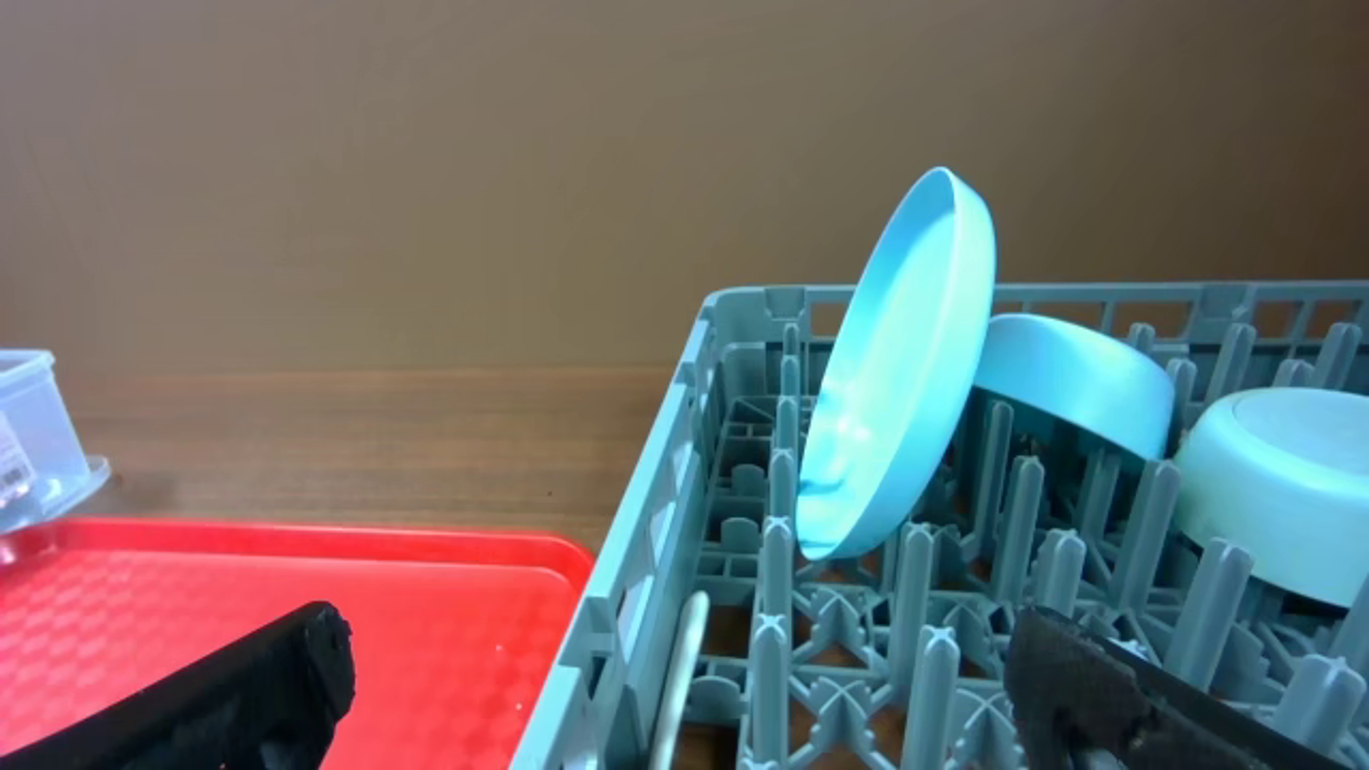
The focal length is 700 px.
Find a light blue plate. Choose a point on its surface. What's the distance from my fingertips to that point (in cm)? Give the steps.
Where the fingertips would meet: pixel (676, 638), depth ~ 9.5 cm
Light blue plate: pixel (886, 463), depth ~ 24.6 cm
Forward = object depth - fingertip depth = 24.6 - 9.5 = 15.1 cm
Right of the fingertips ~ 7.4 cm
Down from the fingertips ~ -0.7 cm
Straight-line distance = sqrt(forward**2 + right**2 + down**2) = sqrt(15.1**2 + 7.4**2 + (-0.7)**2) = 16.8 cm
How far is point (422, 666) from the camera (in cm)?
33.6
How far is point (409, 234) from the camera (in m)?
0.620
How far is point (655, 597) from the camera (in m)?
0.284
